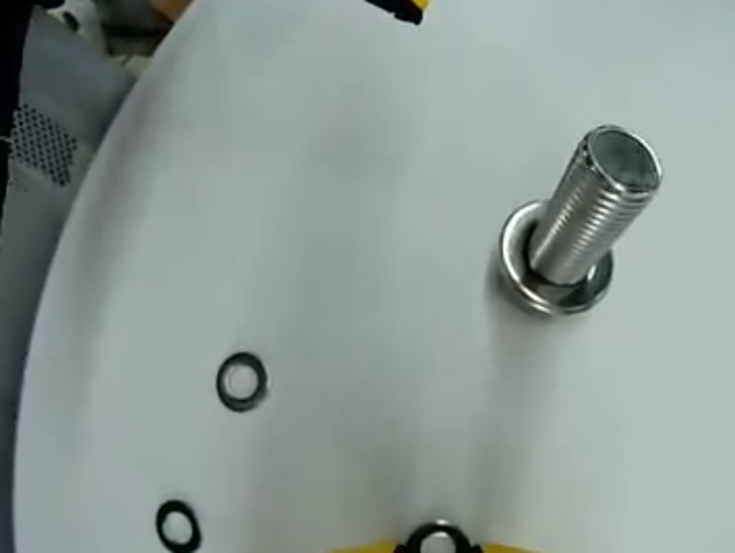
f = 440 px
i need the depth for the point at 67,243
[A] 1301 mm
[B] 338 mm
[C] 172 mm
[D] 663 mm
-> C
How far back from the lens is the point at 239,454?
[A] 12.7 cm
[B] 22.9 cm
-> A
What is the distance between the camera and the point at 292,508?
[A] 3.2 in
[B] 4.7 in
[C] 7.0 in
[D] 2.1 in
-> B
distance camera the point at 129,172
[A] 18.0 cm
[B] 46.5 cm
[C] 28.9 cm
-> A
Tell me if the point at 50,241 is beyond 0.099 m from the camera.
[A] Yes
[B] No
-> A
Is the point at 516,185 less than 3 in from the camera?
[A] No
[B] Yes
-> A
